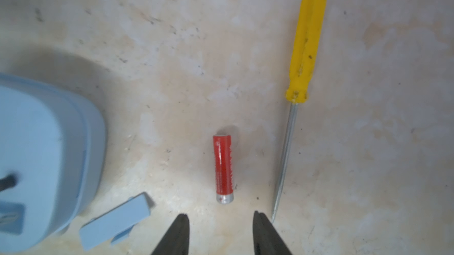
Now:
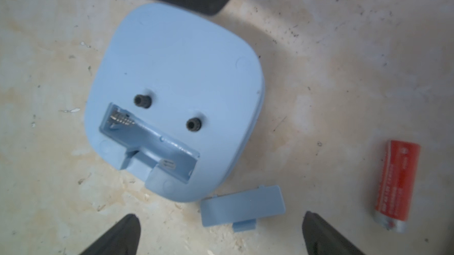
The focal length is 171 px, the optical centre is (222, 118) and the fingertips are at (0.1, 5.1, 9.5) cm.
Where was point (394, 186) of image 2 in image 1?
[217, 171]
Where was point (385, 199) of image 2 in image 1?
[216, 182]
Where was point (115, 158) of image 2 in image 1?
out of view
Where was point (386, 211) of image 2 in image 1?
[217, 191]
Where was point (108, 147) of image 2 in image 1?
out of view
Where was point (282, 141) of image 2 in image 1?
[138, 156]
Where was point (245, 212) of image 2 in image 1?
[118, 225]
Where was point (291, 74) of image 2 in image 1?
[129, 96]
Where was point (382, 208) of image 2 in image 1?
[216, 189]
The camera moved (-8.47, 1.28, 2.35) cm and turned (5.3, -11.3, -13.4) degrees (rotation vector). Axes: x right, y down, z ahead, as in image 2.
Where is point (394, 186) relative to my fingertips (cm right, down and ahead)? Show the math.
Same point in image 1: (217, 171)
Lens distortion: small
With the camera's turn undone = (217, 171) rotated by (-5.3, 11.3, 13.4) degrees = (236, 190)
Parallax in x = 236 - 394 = -158 px
Pixels from centre = 236 - 222 = 14 px
Depth = (focal length * move right - pixels from centre * move ahead) / parallax = (171 * (-8.47) - 14 * 2.35) / (-158) = (-1448.37 - 32.9) / (-158) = -1481.27 / (-158) = 9.4 cm
Right of the camera ~ 9.5 cm
Down from the camera ~ 3.4 cm
Offset = (right, down, depth) - fingertips = (9.5, 3.4, 9.4) - (0.1, 5.1, 9.5) = (9.4, -1.7, -0.1) cm
Would the fingertips close on that exact spot? no
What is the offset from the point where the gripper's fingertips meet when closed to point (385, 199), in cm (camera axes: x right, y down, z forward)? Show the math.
Same point in image 1: (216, 182)
Lens distortion: small
With the camera's turn undone = (216, 182) rotated by (-5.3, 11.3, 13.4) degrees = (233, 202)
Parallax in x = 233 - 385 = -152 px
Pixels from centre = 233 - 222 = 11 px
Depth = (focal length * move right - pixels from centre * move ahead) / parallax = (171 * (-8.47) - 11 * 2.35) / (-152) = (-1448.37 - 25.85) / (-152) = -1474.22 / (-152) = 9.7 cm
Right of the camera ~ 9.4 cm
Down from the camera ~ 4.3 cm
Offset = (right, down, depth) - fingertips = (9.4, 4.3, 9.7) - (0.1, 5.1, 9.5) = (9.3, -0.8, 0.2) cm
Would the fingertips close on that exact spot? no
